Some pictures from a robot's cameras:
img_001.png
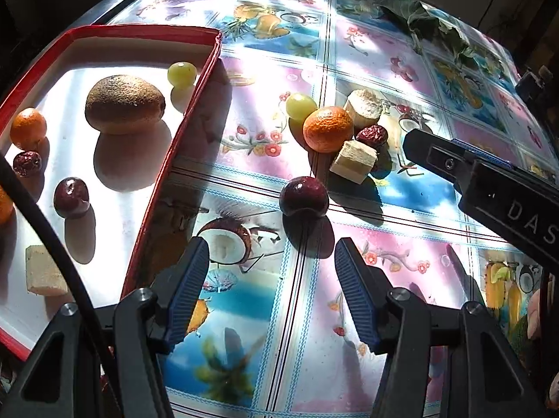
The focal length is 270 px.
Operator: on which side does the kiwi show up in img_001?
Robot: left
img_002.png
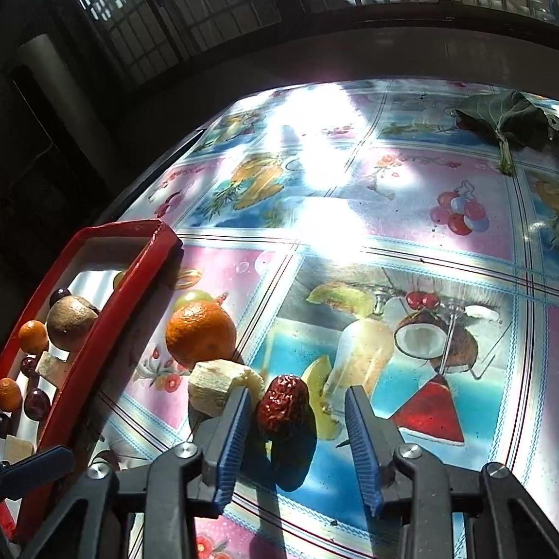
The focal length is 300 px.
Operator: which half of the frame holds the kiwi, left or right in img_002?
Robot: left
